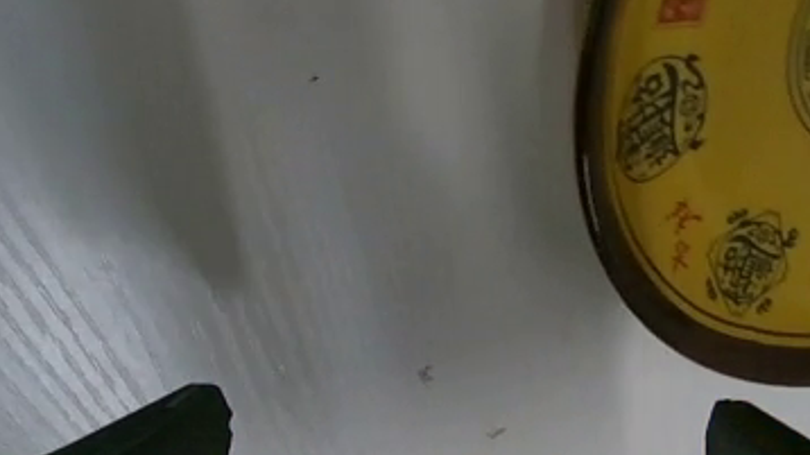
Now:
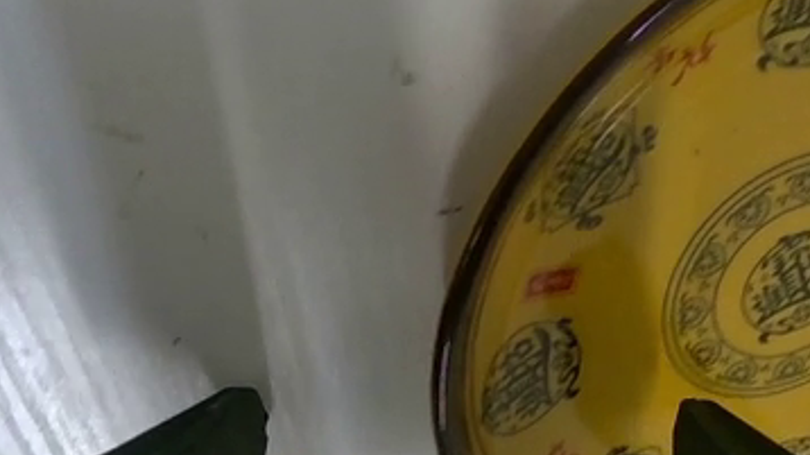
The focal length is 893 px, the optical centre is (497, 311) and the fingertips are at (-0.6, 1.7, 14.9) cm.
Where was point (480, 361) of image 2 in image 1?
[615, 93]
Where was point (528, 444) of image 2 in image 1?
[655, 197]
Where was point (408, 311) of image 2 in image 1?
[543, 42]
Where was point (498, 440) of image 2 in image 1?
[630, 184]
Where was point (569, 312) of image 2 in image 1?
[697, 47]
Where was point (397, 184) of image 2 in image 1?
out of view
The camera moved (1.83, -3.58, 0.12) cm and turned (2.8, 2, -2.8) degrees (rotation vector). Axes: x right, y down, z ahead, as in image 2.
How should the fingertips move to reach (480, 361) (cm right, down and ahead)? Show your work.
Same point in image 1: (615, 93)
Lens distortion: small
Without the rotation = (615, 93) rotated by (-2.8, -2, 2.8) degrees = (592, 145)
Disparity in y = 145 - 361 = -216 px
Pixels from centre = 145 - 311 = -166 px
Depth = (focal length * move down - pixels from centre * move ahead) / disparity = (893 * (-3.58) - (-166) * 0.12) / (-216) = (-3196.94 - (-19.92)) / (-216) = -3177.02 / (-216) = 14.7 cm
Right of the camera = (x - centre x) * depth / focal length = (480 - 497) * 14.7 / 893 = -0.3 cm
Down from the camera = (y - centre y) * depth / focal length = (361 - 311) * 14.7 / 893 = 0.8 cm
From the fingertips = (right, down, depth) - fingertips = (-0.3, 0.8, 14.7) - (-0.6, 1.7, 14.9) = (0.3, -0.9, -0.2) cm
Would the fingertips close on that exact spot? maybe
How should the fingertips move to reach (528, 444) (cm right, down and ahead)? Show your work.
Same point in image 1: (655, 197)
Lens distortion: small
Without the rotation = (655, 197) rotated by (-2.8, -2, 2.8) degrees = (627, 249)
Disparity in y = 249 - 444 = -195 px
Pixels from centre = 249 - 311 = -62 px
Depth = (focal length * move down - pixels from centre * move ahead) / disparity = (893 * (-3.58) - (-62) * 0.12) / (-195) = (-3196.94 - (-7.44)) / (-195) = -3189.5 / (-195) = 16.4 cm
Right of the camera = (x - centre x) * depth / focal length = (528 - 497) * 16.4 / 893 = 0.6 cm
Down from the camera = (y - centre y) * depth / focal length = (444 - 311) * 16.4 / 893 = 2.4 cm
From the fingertips = (right, down, depth) - fingertips = (0.6, 2.4, 16.4) - (-0.6, 1.7, 14.9) = (1.2, 0.7, 1.5) cm
Would the fingertips close on that exact spot? maybe
